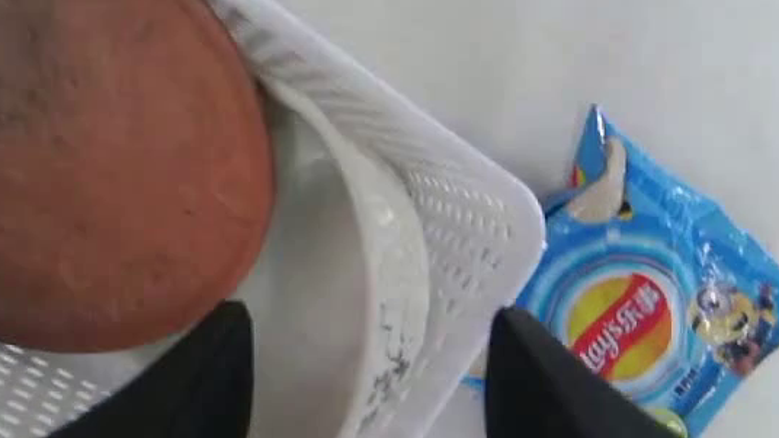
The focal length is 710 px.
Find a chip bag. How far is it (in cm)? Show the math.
Pixel: (662, 293)
Edge pixels: (546, 202), (756, 363)
Span in pixels = sqrt((756 - 546)^2 + (363 - 202)^2) = 265 px
Real span ≈ 9.6 cm
Depth = focal length * real span / span in pixels = 710 * 9.6 / 265 = 25.7 cm
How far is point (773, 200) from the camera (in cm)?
31.5
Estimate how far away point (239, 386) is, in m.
0.11
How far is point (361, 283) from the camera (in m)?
0.28
